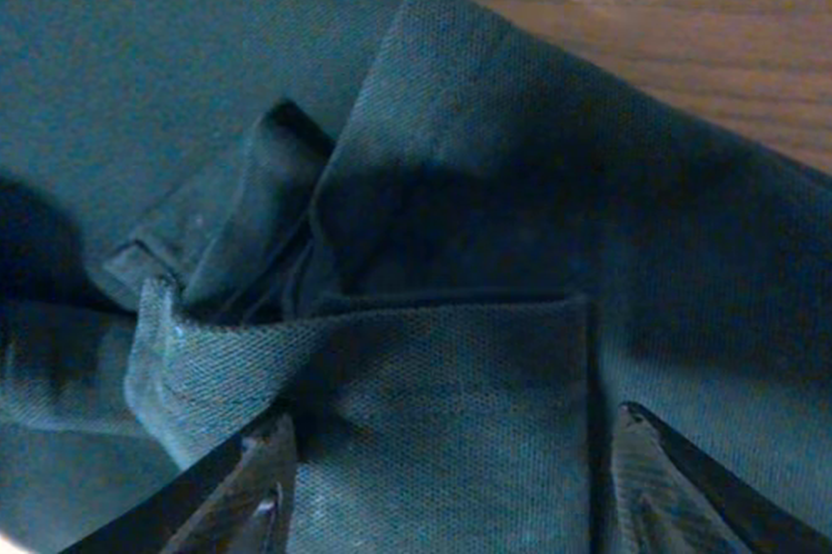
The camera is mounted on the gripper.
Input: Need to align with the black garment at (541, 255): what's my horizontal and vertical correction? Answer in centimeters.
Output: Right by 2.0 centimeters and up by 1.9 centimeters
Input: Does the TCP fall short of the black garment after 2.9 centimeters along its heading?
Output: Yes
